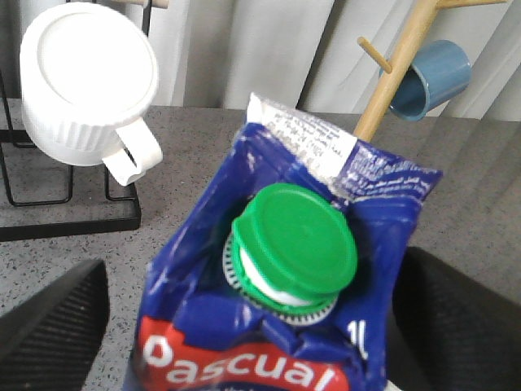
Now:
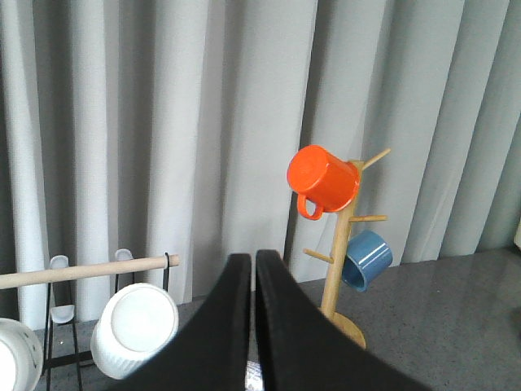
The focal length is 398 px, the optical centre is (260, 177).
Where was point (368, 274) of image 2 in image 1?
[435, 97]
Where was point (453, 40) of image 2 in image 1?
out of view
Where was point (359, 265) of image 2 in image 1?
[427, 81]
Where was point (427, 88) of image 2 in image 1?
out of view
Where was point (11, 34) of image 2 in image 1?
out of view
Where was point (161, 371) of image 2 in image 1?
on the gripper
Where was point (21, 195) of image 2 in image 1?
out of view
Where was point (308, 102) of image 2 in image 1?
out of view
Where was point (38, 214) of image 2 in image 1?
out of view
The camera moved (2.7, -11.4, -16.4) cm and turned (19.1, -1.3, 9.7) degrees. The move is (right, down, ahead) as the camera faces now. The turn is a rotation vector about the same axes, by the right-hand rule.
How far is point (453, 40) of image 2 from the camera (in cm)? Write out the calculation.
Same point in image 1: out of view, so can't triangulate
Estimated depth ≈ 71.6 cm
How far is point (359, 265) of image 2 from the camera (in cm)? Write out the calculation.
Same point in image 1: (427, 81)
Lens distortion: small
Corrected for the turn = (427, 81) rotated by (-19.1, 1.3, -9.7) degrees = (425, 188)
Disparity in y = 188 − 265 = -77 px
Pixels from centre = 188 − 177 = 11 px
Depth = (focal length × move down − pixels from centre × move ahead) / disparity = (398 × (-11.4) − 11 × (-16.4)) / (-77) = (-4537.2 − (-180.4)) / (-77) = -4356.8 / (-77) = 56.6 cm
